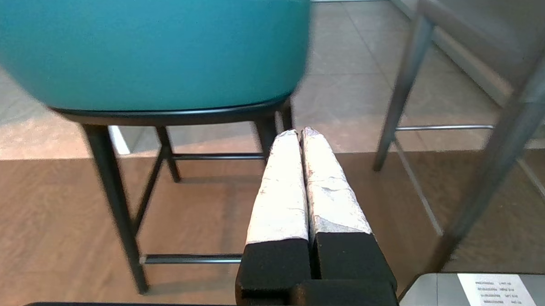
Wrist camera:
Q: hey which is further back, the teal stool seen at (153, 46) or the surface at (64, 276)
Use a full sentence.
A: Between the teal stool seen at (153, 46) and the surface at (64, 276), the more distant from the lens is the surface at (64, 276).
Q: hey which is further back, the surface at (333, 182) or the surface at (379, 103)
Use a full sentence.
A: Between the surface at (333, 182) and the surface at (379, 103), the more distant from the lens is the surface at (379, 103).
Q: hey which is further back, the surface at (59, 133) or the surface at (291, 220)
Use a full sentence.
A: Between the surface at (59, 133) and the surface at (291, 220), the more distant from the lens is the surface at (59, 133).
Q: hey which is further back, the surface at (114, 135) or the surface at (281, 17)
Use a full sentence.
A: Between the surface at (114, 135) and the surface at (281, 17), the more distant from the lens is the surface at (114, 135).
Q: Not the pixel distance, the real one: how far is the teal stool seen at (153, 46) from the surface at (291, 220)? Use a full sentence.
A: Measured in 3D, the distance from the teal stool seen at (153, 46) to the surface at (291, 220) is 270 millimeters.
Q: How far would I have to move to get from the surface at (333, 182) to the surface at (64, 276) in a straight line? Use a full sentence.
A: The surface at (333, 182) and the surface at (64, 276) sit about 942 millimeters from each other.
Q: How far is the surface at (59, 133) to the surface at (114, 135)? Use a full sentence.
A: The Euclidean distance from the surface at (59, 133) to the surface at (114, 135) measures 362 millimeters.
